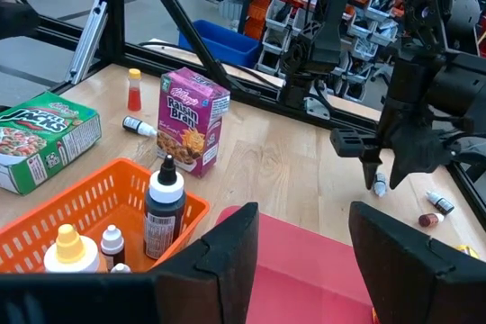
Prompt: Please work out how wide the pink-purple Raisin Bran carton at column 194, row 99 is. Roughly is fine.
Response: 79 mm

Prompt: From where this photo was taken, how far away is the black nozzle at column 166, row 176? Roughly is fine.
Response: 235 mm

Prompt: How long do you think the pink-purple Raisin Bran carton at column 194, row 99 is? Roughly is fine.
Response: 121 mm

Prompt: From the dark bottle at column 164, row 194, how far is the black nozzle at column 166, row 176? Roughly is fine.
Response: 15 mm

